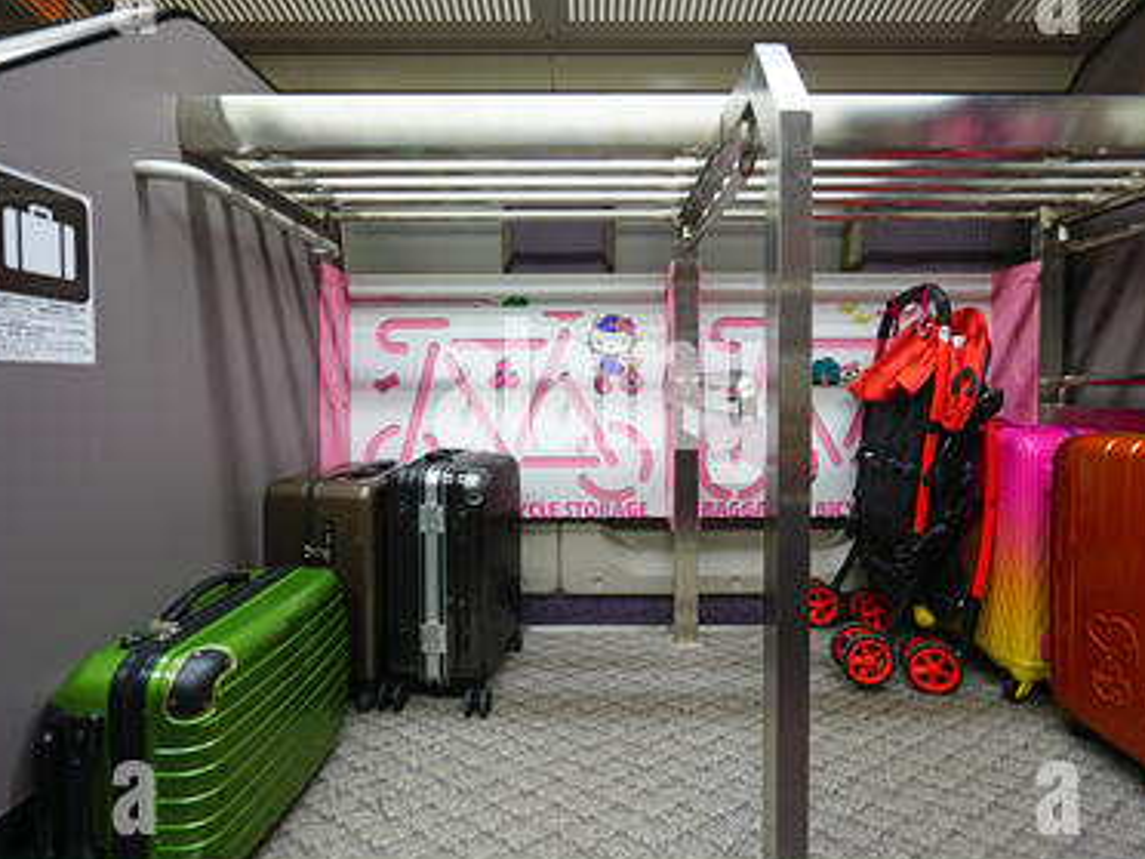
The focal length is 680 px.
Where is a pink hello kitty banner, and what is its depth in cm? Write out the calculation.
Position in the image: (607, 380)
Opposite edges: (330, 374), (1032, 392)
Apparent size = √((1032 − 330)² + (392 − 374)²) = 702 px
True size ≈ 207.7 cm
Distance from the camera = focal length × true size / apparent size = 680 × 207.7 / 702 = 201.2 cm
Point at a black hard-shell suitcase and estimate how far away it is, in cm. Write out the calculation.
Position in the image: (450, 574)
Opposite edges: (444, 691), (457, 451)
Apparent size = √((457 − 444)² + (691 − 451)²) = 240 px
True size ≈ 54.4 cm
Distance from the camera = focal length × true size / apparent size = 680 × 54.4 / 240 = 154.1 cm
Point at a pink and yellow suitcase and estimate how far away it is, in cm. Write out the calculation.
Position in the image: (1020, 555)
Opposite edges: (1014, 700), (1029, 426)
Apparent size = √((1029 − 1014)² + (700 − 426)²) = 274 px
True size ≈ 63.4 cm
Distance from the camera = focal length × true size / apparent size = 680 × 63.4 / 274 = 157.3 cm
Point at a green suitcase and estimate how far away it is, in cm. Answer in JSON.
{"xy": [195, 725], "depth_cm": 99.4}
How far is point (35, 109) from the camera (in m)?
1.017
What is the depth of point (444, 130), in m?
1.215
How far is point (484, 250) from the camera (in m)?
2.018
